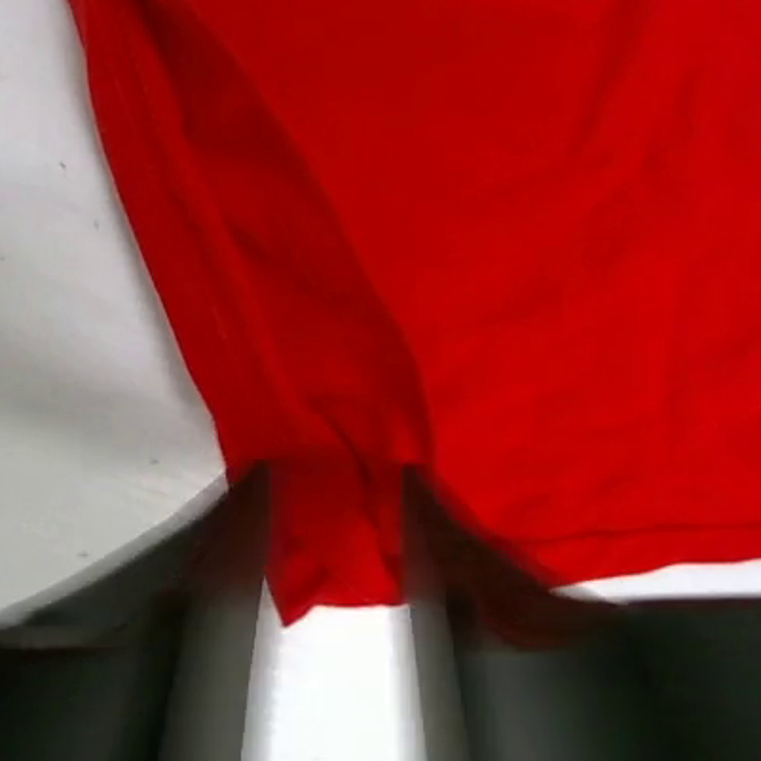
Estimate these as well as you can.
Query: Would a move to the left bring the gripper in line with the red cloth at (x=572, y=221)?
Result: no
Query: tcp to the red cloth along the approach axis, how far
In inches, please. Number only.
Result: 2.2
